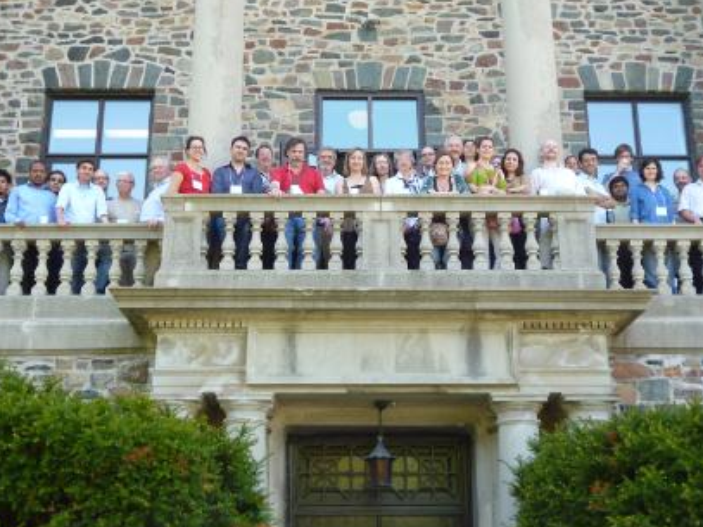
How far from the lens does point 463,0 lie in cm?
1429

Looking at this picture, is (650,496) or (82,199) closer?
(650,496)

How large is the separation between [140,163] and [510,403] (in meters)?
6.23

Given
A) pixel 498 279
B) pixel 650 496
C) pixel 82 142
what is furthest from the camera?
pixel 82 142

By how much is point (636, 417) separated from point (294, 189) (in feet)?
13.6

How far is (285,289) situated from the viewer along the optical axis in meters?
9.39

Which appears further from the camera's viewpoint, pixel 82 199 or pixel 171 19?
pixel 171 19

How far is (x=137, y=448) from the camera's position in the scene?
7.25m

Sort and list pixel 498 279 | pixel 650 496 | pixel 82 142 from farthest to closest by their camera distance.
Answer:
pixel 82 142 → pixel 498 279 → pixel 650 496

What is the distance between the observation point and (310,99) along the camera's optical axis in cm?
1380

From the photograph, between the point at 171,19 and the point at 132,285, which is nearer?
the point at 132,285

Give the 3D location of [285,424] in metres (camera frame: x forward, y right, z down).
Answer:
(10.58, -0.63, 1.54)

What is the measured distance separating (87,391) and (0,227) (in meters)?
1.75

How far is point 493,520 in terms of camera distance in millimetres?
10010

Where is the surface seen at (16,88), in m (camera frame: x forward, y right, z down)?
(13.70, -4.17, -2.17)

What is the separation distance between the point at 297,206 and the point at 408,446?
2.74 meters

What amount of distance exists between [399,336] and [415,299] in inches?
16.1

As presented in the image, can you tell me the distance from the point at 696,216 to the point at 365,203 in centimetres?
353

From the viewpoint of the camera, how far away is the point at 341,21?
557 inches

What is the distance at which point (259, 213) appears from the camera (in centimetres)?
989

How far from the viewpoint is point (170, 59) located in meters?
13.9

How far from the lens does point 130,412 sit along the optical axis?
7.69 meters

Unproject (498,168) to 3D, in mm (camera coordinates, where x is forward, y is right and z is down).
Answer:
(10814, 1445, -935)
